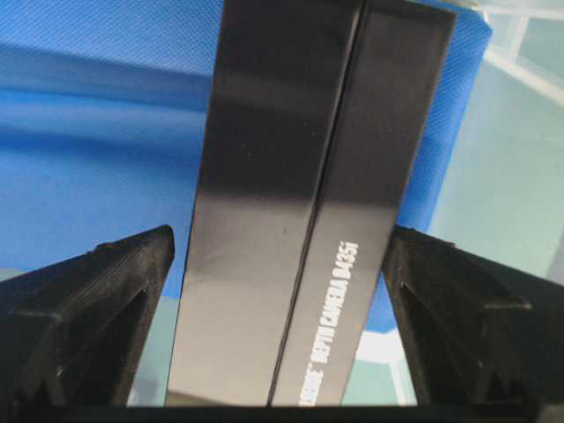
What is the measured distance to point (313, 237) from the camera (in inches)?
5.89

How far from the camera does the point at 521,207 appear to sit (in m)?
0.268

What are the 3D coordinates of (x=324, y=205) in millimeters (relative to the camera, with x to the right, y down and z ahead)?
(12, -3, 146)

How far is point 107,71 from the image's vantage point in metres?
0.227

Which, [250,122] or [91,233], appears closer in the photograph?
[250,122]

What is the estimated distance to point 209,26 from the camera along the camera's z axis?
21.6cm

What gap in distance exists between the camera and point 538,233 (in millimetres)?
272

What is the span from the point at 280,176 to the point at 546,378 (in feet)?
0.266

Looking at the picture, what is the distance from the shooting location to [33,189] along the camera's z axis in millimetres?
245

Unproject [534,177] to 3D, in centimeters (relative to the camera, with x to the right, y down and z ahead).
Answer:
(11.7, -1.8, 26.2)

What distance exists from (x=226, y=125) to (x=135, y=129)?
0.347 ft

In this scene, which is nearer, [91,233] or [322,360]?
[322,360]

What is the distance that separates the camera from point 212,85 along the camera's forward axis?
0.452 feet

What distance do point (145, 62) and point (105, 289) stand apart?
0.140 metres

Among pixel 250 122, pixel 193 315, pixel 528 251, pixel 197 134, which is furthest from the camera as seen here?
pixel 528 251

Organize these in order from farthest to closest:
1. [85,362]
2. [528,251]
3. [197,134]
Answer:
[528,251]
[197,134]
[85,362]

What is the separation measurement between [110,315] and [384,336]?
0.186 meters

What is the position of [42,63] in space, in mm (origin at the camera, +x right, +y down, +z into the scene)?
(-94, -61, 228)

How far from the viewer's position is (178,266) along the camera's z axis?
0.255 meters

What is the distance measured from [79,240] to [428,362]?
0.176 metres

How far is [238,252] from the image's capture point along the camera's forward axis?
0.501ft

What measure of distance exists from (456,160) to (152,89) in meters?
0.139

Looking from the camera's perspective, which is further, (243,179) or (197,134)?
(197,134)
